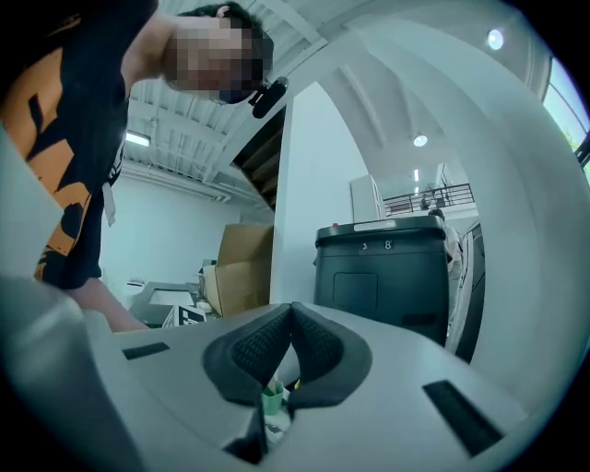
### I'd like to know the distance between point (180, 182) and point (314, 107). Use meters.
Around 2.783 metres.

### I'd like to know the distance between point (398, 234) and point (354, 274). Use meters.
Around 0.206 metres.

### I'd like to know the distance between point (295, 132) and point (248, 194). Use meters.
Around 2.298 metres.

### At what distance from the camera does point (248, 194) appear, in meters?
Close to 2.956 metres.

